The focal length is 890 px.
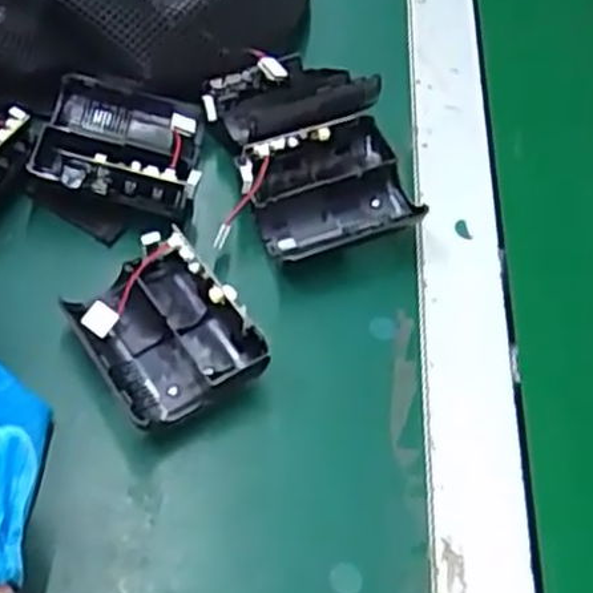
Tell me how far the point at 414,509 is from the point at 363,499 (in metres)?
0.022

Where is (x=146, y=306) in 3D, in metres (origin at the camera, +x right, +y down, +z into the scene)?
(-0.069, 0.005, 0.404)

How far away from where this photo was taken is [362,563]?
1.225 ft

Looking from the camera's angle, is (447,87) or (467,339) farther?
(447,87)

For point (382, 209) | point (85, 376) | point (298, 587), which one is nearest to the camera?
point (298, 587)

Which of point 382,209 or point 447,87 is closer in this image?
point 382,209

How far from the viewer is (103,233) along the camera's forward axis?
44.0cm

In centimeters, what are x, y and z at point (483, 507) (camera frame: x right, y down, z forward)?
(7.9, 9.0, 39.1)

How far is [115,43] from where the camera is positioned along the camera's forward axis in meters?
0.444

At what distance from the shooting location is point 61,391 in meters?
0.408

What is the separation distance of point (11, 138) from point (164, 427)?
162 mm

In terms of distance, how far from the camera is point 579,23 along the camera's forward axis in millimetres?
1628

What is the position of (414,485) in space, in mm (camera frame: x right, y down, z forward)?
(51, 82, 394)

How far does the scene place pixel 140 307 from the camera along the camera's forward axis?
405mm

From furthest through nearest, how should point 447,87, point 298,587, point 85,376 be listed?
point 447,87, point 85,376, point 298,587

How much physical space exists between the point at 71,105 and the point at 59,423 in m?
0.170

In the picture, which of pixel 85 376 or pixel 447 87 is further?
pixel 447 87

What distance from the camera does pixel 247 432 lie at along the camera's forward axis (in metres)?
0.404

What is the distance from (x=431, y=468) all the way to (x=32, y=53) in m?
0.286

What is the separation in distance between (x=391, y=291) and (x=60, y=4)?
0.221m

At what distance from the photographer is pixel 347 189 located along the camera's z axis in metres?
0.456

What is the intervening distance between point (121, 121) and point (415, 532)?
25.1 cm

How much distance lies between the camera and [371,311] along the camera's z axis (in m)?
0.438
